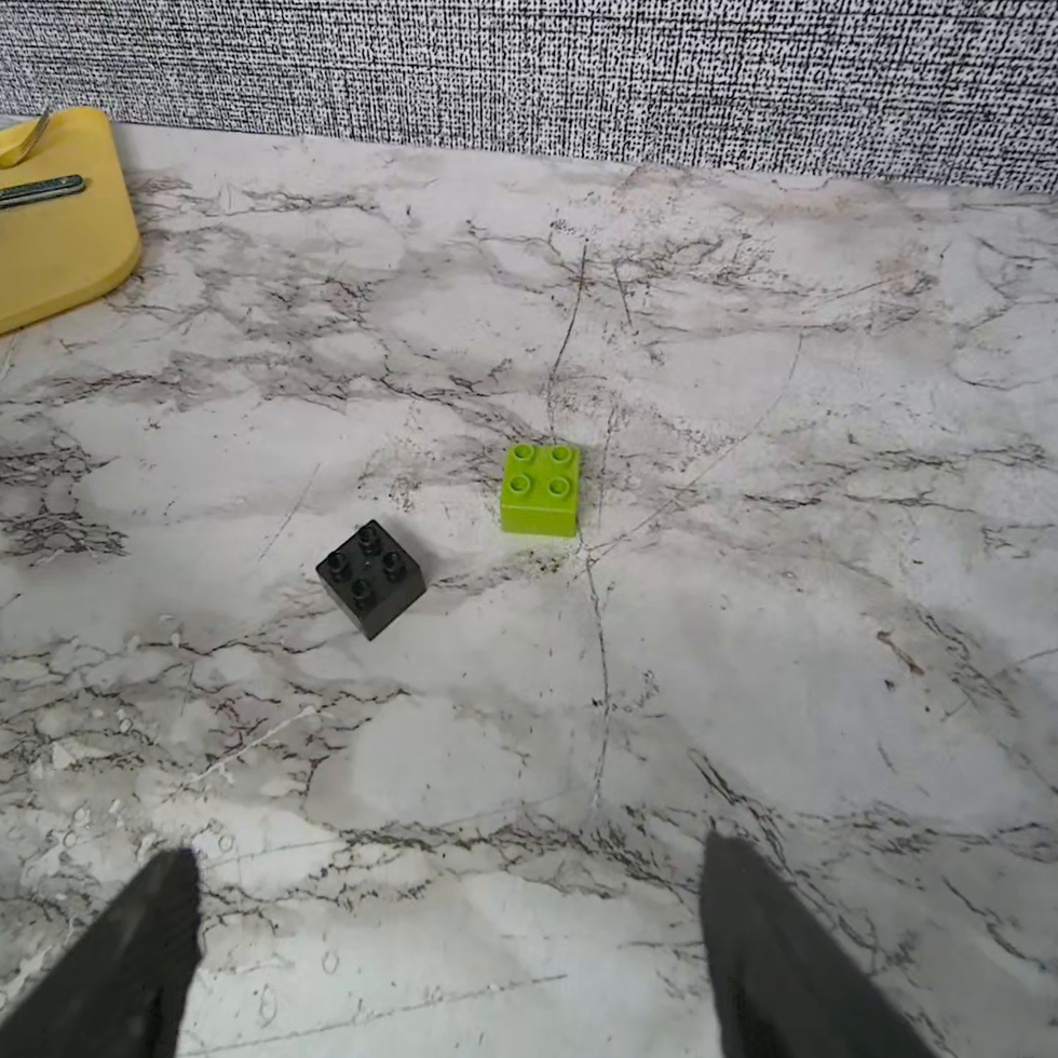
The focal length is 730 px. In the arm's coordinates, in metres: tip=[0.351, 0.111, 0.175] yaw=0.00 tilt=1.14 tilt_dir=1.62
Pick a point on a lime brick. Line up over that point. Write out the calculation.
Lime brick: pixel (543, 488)
Where the gripper would land: (510, 1017)
Gap right in the picture ≈ 0.025 m
Gap up in the picture ≈ 0.171 m
Picture right, in the arm's axes = (cos(yaw), sin(yaw)) = (cos(0.00), sin(0.00)) = (1.000, 0.000)
Picture up, in the arm's axes = (-sin(yaw), cos(yaw)) = (0.000, 1.000)
Move = gap right · picture right + gap up · picture up = 0.025 · (1.000, 0.000) + 0.171 · (0.000, 1.000) = (0.025, 0.171) m
Target = tip + move = (0.351, 0.111) + (0.025, 0.171) = (0.376, 0.282) m
Distance to move = √(0.025² + 0.171²) = 0.173 m
Already lined up (within 0.02 m)? 0.173 ≥ 0.02, so no
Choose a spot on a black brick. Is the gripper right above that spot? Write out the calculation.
Black brick: pixel (369, 577)
Where the gripper would land: (510, 1017)
Gap right in the picture ≈ -0.049 m
Gap up in the picture ≈ 0.137 m
Picture right, in the arm's axes = (cos(yaw), sin(yaw)) = (cos(0.00), sin(0.00)) = (1.000, 0.000)
Picture up, in the arm's axes = (-sin(yaw), cos(yaw)) = (0.000, 1.000)
Move = gap right · picture right + gap up · picture up = -0.049 · (1.000, 0.000) + 0.137 · (0.000, 1.000) = (-0.049, 0.137) m
Target = tip + move = (0.351, 0.111) + (-0.049, 0.137) = (0.302, 0.248) m
Distance to move = √((-0.049)² + 0.137²) = 0.145 m
Lined up (within 0.02 m)? 0.145 ≥ 0.02, so no
